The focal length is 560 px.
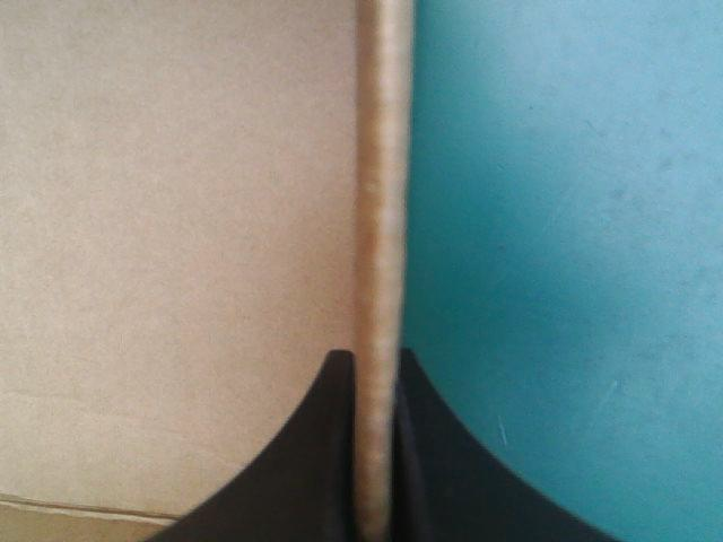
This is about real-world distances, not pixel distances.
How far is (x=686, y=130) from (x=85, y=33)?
173 millimetres

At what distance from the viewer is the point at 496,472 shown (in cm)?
7.5

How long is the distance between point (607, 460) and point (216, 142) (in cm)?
15.2

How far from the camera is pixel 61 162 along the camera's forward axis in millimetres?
179

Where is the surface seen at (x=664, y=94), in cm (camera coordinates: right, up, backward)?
(8.1, 4.0, -15.0)

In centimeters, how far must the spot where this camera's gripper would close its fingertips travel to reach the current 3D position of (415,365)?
1.8

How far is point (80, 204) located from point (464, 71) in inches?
5.02

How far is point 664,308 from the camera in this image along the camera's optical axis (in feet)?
0.520

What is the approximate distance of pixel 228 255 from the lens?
17.9cm

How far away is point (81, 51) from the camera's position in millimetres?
170

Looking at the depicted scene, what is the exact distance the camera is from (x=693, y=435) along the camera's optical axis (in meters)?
0.162

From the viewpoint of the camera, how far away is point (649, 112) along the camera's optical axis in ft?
0.497

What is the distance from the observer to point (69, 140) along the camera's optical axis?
0.582 feet

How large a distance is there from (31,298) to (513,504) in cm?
17.9

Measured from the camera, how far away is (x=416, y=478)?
73mm

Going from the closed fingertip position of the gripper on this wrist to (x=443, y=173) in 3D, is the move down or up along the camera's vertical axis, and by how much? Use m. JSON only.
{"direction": "up", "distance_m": 0.053}

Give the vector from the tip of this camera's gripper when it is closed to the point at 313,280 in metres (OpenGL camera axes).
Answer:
(-0.016, 0.021, -0.056)

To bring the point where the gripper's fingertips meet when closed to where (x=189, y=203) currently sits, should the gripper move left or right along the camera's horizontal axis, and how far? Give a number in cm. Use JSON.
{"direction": "left", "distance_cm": 5.5}

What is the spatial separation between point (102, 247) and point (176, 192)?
0.108ft

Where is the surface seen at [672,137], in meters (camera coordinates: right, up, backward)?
(0.084, 0.029, -0.151)

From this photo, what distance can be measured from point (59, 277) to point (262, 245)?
0.071 meters

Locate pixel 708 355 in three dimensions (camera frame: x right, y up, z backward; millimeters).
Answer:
(97, -31, -158)
